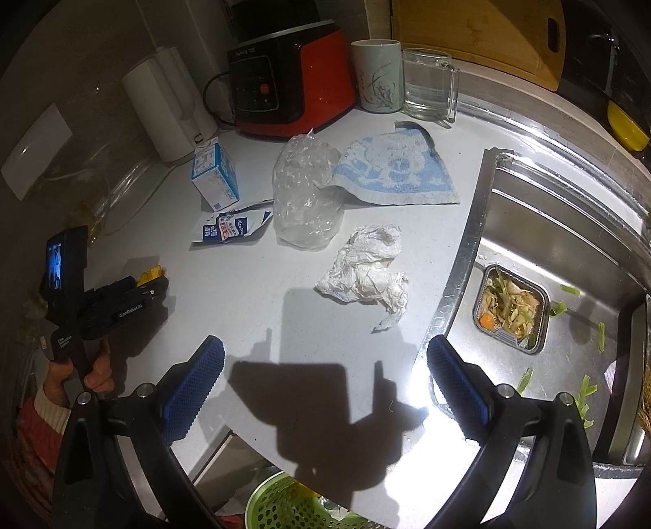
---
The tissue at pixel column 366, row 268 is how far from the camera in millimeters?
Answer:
201mm
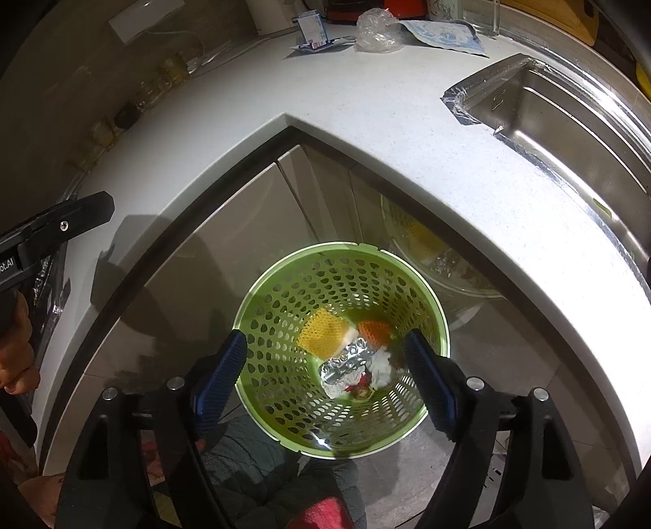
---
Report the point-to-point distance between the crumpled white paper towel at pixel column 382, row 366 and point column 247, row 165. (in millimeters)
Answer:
433mm
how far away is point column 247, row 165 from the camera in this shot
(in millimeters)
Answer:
247mm
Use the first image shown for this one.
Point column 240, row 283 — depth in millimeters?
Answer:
248mm
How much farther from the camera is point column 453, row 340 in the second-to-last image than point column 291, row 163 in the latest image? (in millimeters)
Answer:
65mm
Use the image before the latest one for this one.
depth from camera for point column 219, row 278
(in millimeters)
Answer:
257mm
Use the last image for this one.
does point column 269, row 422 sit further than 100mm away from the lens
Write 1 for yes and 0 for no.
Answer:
1
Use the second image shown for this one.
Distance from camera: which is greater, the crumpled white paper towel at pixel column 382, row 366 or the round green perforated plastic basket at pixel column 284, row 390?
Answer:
The crumpled white paper towel
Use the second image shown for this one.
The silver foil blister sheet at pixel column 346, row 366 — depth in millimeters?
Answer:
490mm
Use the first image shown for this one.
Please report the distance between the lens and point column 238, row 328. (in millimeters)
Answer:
222mm
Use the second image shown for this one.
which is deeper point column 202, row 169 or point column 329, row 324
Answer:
Point column 329, row 324
